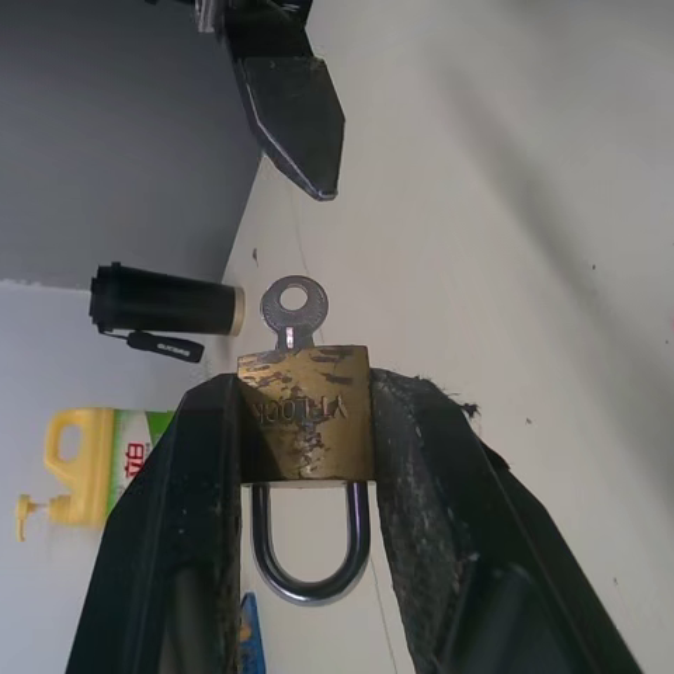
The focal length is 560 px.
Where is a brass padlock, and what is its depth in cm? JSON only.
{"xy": [305, 389], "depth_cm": 9.5}
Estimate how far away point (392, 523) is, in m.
0.085
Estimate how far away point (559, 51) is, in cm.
24.4
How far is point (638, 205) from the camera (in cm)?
19.8
